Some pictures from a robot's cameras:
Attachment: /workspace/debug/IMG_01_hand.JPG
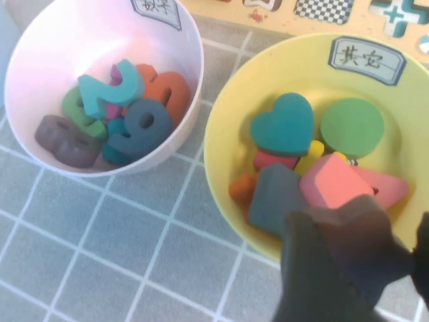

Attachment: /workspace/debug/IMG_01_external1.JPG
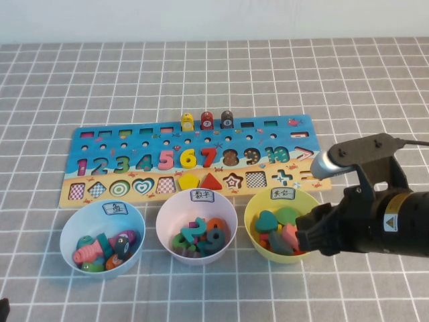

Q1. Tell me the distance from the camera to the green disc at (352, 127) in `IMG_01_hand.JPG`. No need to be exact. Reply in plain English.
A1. The z-distance from the camera to the green disc at (352, 127) in `IMG_01_hand.JPG` is 23 cm.

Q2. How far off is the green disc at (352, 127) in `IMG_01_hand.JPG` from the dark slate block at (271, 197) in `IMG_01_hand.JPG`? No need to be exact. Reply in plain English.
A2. The 3D distance between the dark slate block at (271, 197) in `IMG_01_hand.JPG` and the green disc at (352, 127) in `IMG_01_hand.JPG` comes to 7 cm.

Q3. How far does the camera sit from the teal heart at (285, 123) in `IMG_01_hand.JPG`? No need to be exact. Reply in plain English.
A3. The teal heart at (285, 123) in `IMG_01_hand.JPG` sits 22 cm from the camera.

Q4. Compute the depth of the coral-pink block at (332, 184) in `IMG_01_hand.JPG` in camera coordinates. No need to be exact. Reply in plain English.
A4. From where the picture was taken, the coral-pink block at (332, 184) in `IMG_01_hand.JPG` is about 20 cm away.

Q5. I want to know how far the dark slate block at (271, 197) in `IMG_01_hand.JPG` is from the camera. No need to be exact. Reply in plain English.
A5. The scene depth at the dark slate block at (271, 197) in `IMG_01_hand.JPG` is 20 cm.

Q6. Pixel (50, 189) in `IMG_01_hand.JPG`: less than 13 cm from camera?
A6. no

